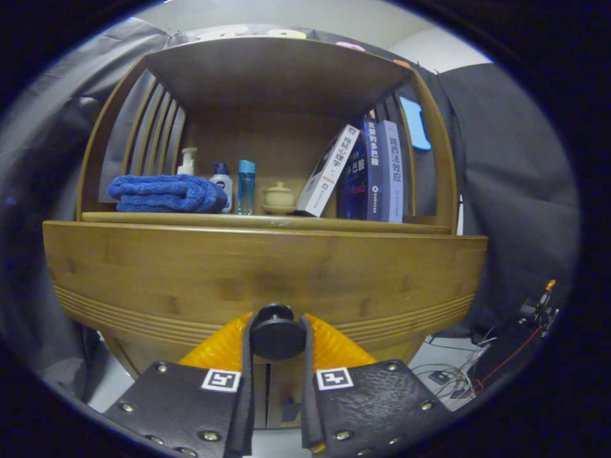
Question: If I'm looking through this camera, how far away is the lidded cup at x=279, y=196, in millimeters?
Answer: 451

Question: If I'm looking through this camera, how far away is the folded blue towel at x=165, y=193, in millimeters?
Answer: 231

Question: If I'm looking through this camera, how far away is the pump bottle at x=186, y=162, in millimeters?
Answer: 426

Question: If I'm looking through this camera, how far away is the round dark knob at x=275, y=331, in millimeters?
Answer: 115

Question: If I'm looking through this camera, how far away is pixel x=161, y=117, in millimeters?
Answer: 321

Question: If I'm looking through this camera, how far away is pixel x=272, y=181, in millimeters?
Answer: 556

